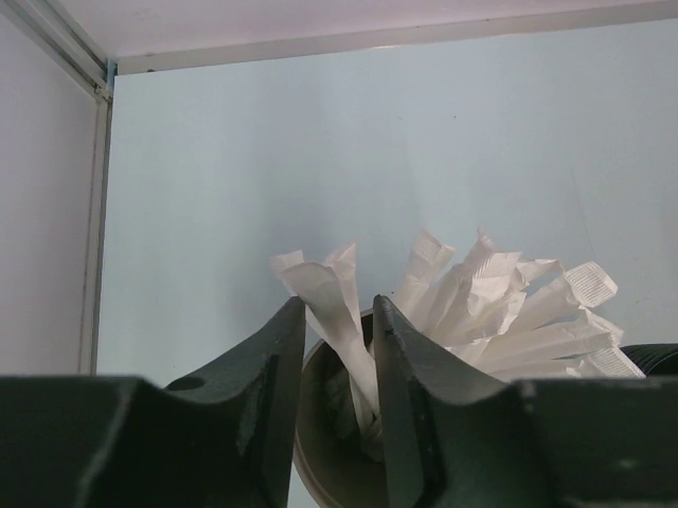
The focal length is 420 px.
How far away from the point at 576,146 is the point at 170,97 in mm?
387

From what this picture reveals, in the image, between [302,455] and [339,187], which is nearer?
[302,455]

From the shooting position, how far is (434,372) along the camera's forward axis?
0.08 meters

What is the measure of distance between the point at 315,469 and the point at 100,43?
1.478ft

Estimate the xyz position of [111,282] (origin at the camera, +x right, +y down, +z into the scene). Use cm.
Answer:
(-20.4, 2.2, 36.4)

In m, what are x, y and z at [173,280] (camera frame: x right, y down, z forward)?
(-0.148, 0.021, 0.361)

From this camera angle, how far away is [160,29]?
401 millimetres

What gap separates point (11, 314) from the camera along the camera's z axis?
322 millimetres

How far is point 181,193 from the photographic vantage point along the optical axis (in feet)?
1.25

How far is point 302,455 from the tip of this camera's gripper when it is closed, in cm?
8.2

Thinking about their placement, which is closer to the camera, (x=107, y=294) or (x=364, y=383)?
(x=364, y=383)

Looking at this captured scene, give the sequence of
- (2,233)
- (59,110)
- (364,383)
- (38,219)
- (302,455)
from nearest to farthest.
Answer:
1. (302,455)
2. (364,383)
3. (2,233)
4. (38,219)
5. (59,110)

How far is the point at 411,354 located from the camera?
9.2cm

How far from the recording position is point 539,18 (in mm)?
408

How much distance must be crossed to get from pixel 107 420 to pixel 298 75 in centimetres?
41.7

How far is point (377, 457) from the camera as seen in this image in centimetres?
29.6

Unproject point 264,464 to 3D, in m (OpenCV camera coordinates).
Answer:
(-0.014, 0.038, 0.075)

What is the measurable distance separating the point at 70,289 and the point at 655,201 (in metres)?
0.53

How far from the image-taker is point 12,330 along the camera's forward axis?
1.055 ft

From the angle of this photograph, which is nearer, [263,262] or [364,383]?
[364,383]

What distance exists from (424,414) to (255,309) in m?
0.30

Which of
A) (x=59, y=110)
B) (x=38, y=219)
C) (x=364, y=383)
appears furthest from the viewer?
(x=59, y=110)

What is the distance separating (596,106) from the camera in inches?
14.88

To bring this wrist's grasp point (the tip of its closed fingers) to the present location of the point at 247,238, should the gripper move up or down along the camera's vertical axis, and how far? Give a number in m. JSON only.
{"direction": "up", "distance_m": 0.034}

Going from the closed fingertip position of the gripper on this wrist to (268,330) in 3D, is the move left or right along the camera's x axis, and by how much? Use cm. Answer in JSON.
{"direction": "left", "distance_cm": 1.8}

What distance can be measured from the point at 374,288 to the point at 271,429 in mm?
271

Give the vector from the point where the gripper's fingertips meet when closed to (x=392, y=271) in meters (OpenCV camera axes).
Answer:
(0.044, -0.006, 0.202)
